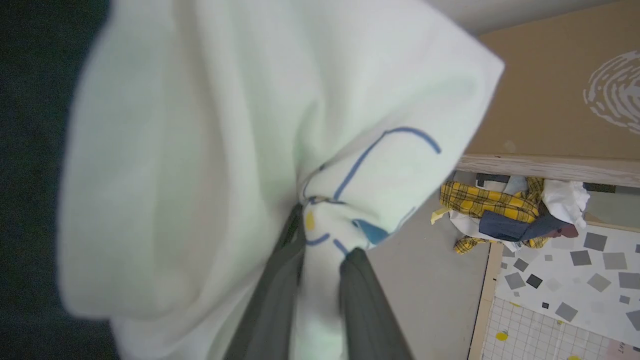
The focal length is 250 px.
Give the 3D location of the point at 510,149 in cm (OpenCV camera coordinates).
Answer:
(34.1, -5.4, 42.5)

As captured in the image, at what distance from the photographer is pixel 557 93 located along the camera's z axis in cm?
36.9

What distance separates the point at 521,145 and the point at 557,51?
0.152 meters

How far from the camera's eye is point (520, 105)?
0.405 meters

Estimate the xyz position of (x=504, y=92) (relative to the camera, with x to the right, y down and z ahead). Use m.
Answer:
(0.327, -0.153, 0.418)

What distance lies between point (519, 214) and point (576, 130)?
0.763 metres

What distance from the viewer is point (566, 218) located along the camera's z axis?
2.804 ft

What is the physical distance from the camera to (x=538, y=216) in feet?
3.096

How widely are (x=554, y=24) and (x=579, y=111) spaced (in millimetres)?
144

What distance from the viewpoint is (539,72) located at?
38.1 cm

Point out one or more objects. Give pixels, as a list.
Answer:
- patterned floor (564, 279)

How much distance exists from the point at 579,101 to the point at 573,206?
73.8 cm

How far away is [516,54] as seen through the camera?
399mm

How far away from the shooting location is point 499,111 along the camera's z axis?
42.6 centimetres

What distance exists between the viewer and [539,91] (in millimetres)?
384
